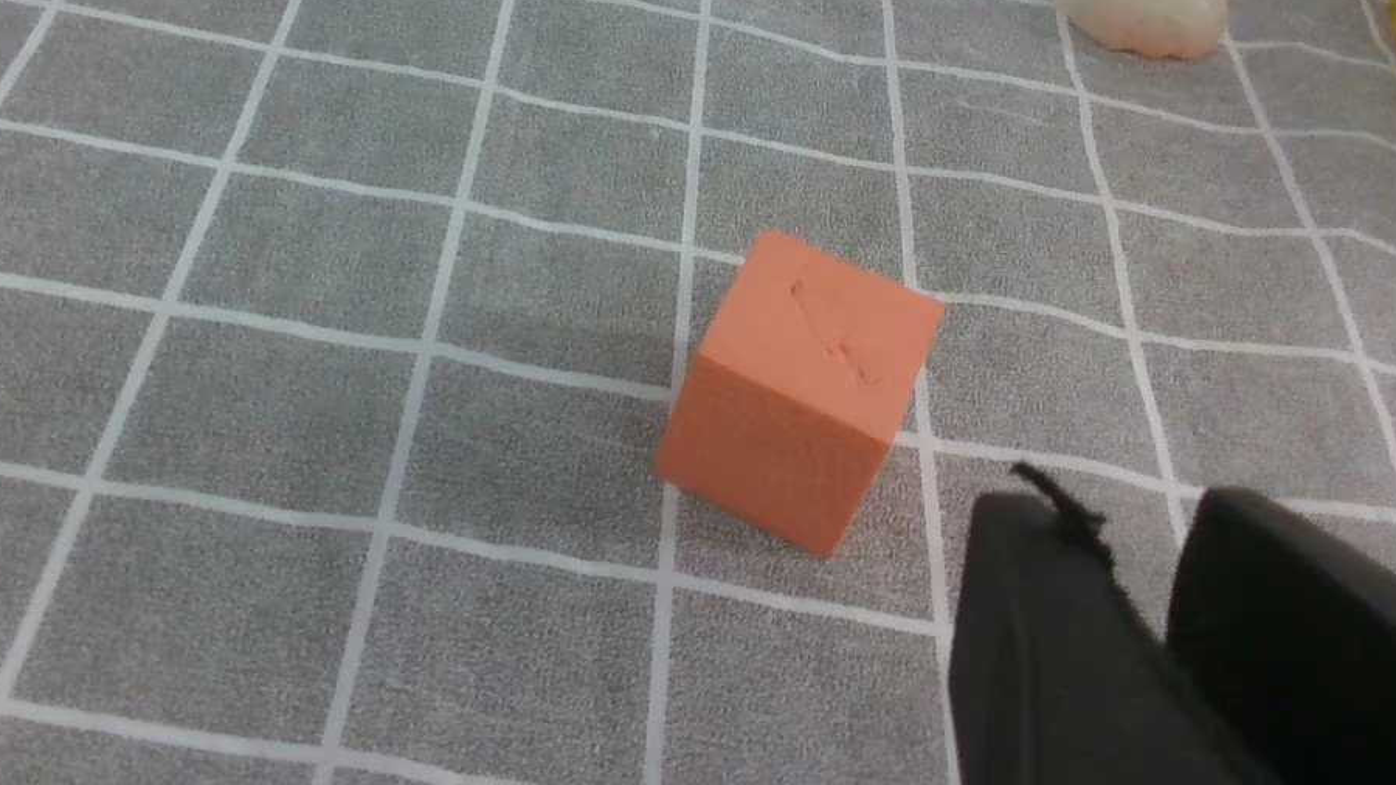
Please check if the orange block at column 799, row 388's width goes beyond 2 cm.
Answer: Yes
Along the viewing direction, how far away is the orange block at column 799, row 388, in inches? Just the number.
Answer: 8.8
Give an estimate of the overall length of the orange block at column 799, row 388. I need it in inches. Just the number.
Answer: 1.9
